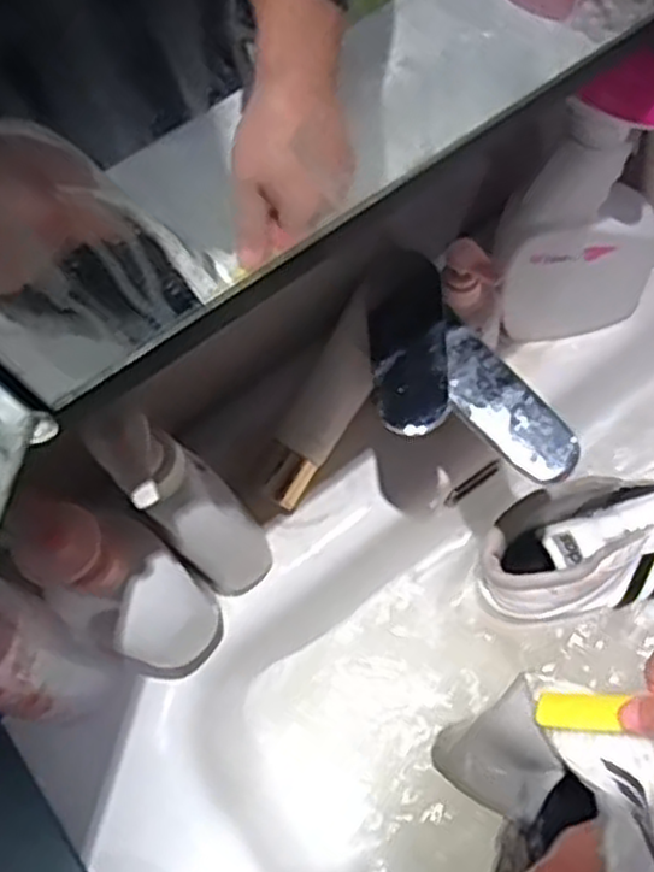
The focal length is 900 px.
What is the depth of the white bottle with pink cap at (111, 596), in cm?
52.2
